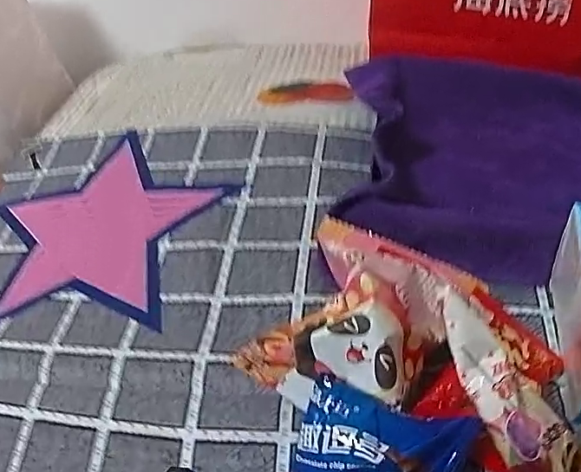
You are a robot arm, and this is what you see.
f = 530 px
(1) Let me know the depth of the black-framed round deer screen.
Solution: I can't answer that: there isn't a black-framed round deer screen in the photo.
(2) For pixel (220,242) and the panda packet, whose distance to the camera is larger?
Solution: Pixel (220,242).
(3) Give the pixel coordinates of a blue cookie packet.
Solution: (375,461)
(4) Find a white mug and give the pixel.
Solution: I can't find the white mug in this picture.
